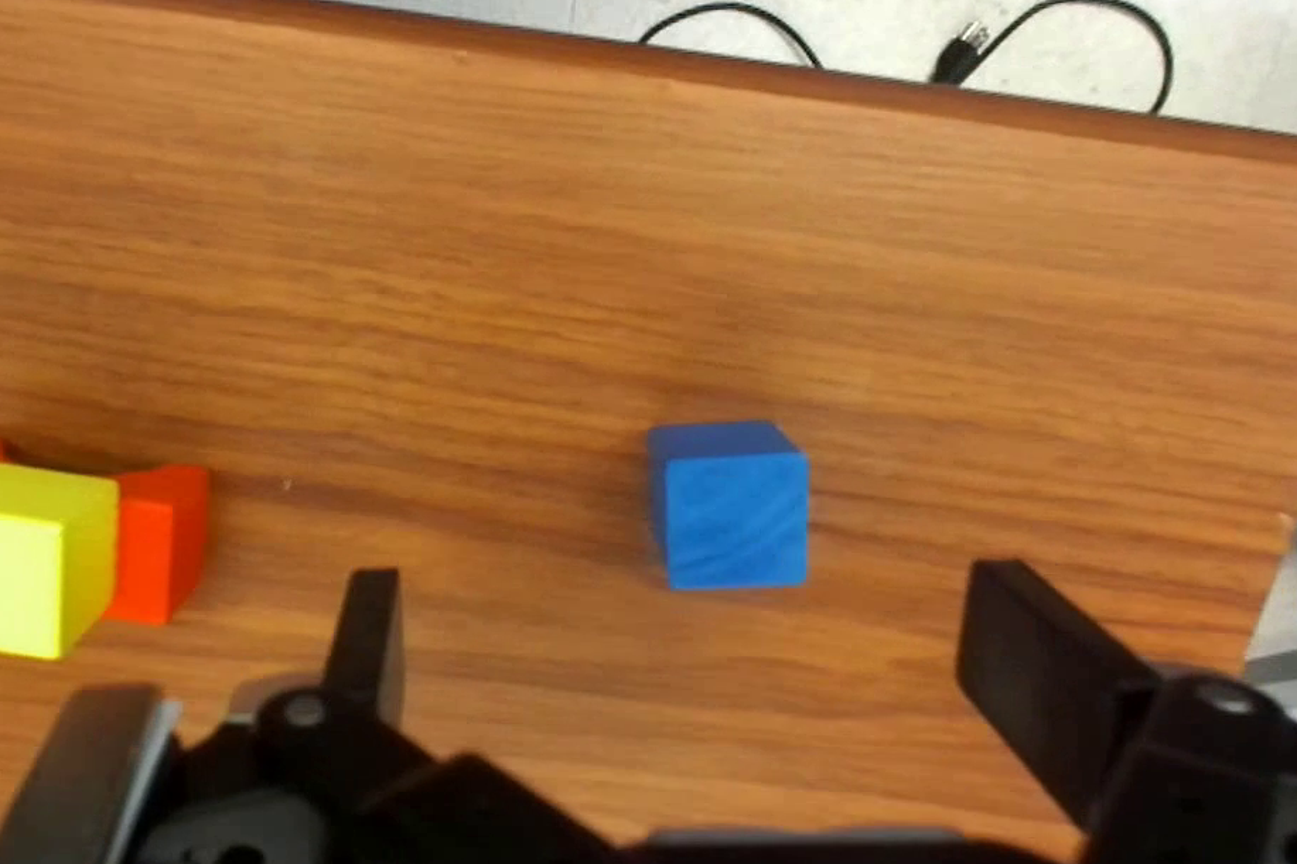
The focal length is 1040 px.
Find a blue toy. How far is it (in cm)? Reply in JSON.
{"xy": [736, 519], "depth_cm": 22.6}
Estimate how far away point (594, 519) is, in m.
0.259
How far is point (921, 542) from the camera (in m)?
0.258
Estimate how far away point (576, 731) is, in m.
0.277
